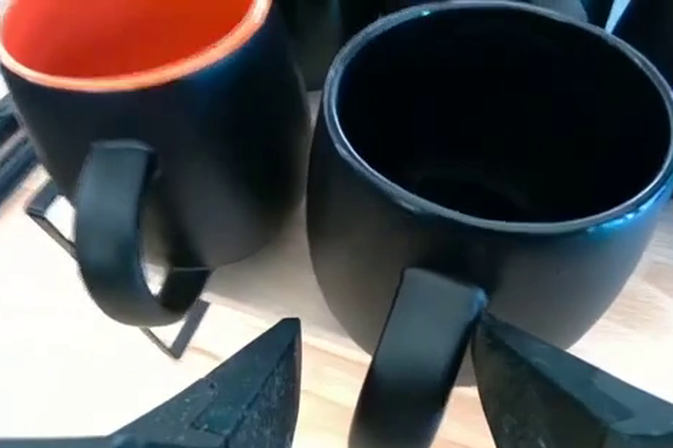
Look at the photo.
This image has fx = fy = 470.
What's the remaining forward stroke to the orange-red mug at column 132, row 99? Roughly 35 millimetres ahead of the tips.
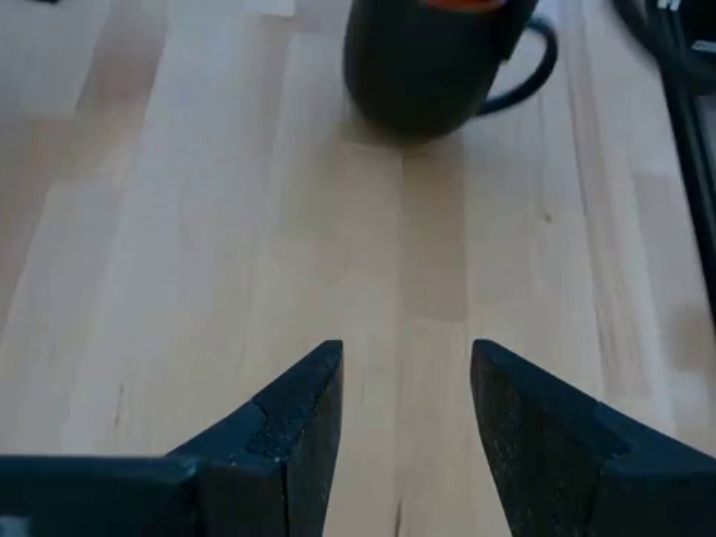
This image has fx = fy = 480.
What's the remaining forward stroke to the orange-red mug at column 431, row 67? Roughly 216 millimetres ahead of the tips.
